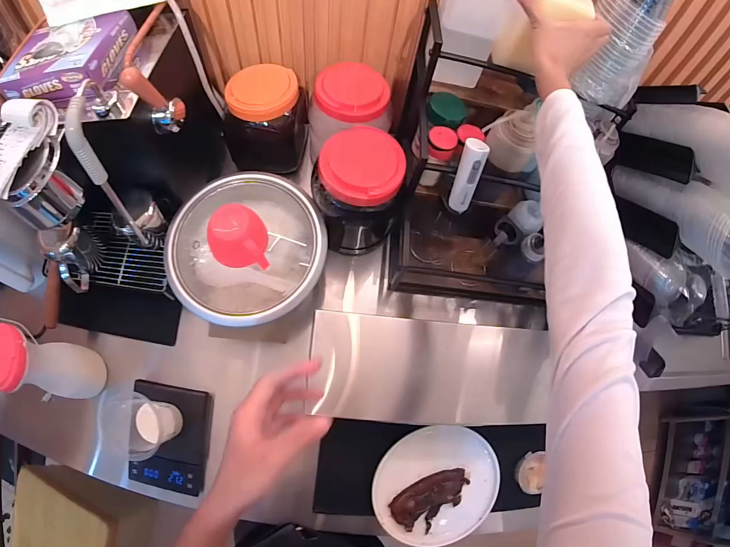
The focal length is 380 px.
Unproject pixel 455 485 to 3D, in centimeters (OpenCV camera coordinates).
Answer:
(15.6, 34.2, 54.4)

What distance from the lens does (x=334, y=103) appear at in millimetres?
533

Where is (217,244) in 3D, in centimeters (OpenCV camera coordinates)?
(-19.0, -3.8, 47.1)

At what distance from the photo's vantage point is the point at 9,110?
29.4 centimetres

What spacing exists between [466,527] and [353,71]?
0.77m

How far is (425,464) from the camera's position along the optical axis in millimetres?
554

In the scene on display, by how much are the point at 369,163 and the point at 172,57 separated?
0.991ft

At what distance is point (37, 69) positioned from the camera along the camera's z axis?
1.002 ft

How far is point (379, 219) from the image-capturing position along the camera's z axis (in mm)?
603

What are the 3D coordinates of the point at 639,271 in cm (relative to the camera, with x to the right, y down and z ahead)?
(41.7, -0.6, 46.9)

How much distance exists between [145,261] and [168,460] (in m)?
0.33

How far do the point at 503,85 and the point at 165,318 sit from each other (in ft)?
2.19

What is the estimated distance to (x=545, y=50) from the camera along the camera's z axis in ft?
1.03

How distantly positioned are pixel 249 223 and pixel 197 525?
1.159 ft

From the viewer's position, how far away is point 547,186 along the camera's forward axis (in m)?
0.31

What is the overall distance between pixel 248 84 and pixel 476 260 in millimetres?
492

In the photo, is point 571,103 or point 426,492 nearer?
point 571,103

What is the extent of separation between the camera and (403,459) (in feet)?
1.78

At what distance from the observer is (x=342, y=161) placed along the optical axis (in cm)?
49.9
